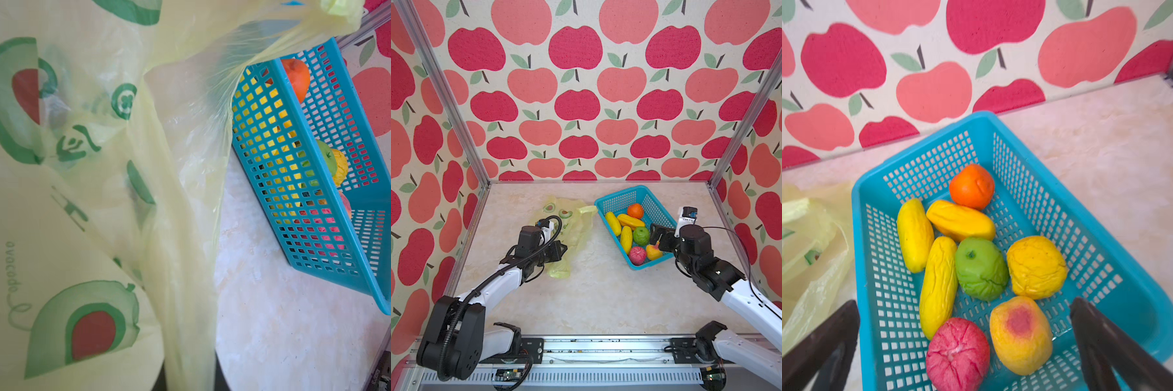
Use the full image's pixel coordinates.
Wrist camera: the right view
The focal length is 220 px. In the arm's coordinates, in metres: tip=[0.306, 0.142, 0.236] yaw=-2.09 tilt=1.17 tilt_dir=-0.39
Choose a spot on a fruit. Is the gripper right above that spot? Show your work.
Fruit: at (982, 269)
Going straight down, the gripper lands at: (1010, 354)
Gap right in the picture ≈ -0.022 m
Gap up in the picture ≈ 0.077 m
Picture right, in the arm's axes = (cos(yaw), sin(yaw)) = (cos(-2.09), sin(-2.09)) = (-0.496, -0.868)
Picture up, in the arm's axes = (-sin(yaw), cos(yaw)) = (0.868, -0.496)
Move = gap right × picture right + gap up × picture up = -0.022 × (-0.496, -0.868) + 0.077 × (0.868, -0.496) = (0.078, -0.019) m
Target = tip + move = (0.306, 0.142) + (0.078, -0.019) = (0.384, 0.123) m
Distance to move = √(0.078² + (-0.019)²) = 0.080 m
Lined up (within 0.02 m)? 0.080 ≥ 0.02, so no
